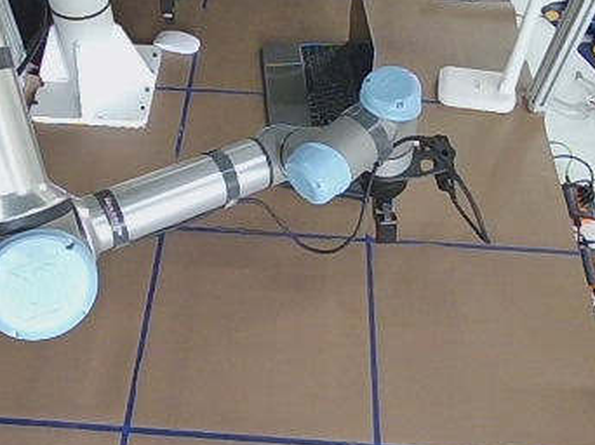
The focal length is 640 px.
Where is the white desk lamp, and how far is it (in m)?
(461, 89), 1.451 m
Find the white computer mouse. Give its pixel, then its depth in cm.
(181, 42), 154.7 cm
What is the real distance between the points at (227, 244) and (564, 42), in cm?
78.9
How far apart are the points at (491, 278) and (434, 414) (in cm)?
30.2
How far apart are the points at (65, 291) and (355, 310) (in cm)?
63.7
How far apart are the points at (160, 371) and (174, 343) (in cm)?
5.5
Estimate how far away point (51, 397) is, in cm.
105.5
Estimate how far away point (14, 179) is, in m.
0.622
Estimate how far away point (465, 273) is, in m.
1.194
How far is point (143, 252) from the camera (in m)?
1.220
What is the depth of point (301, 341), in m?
1.114
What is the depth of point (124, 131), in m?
1.401
